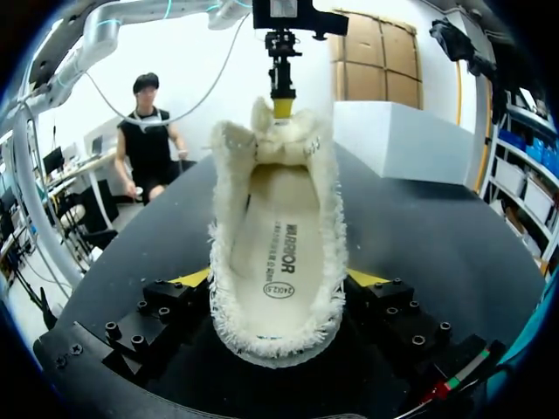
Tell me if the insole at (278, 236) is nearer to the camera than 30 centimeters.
Yes.
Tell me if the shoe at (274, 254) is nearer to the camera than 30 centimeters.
Yes.
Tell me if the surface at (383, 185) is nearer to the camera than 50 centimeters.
Yes.
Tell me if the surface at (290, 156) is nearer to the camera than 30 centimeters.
Yes.
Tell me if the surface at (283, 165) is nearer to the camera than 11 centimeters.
No.
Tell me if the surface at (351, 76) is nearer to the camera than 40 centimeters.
No.
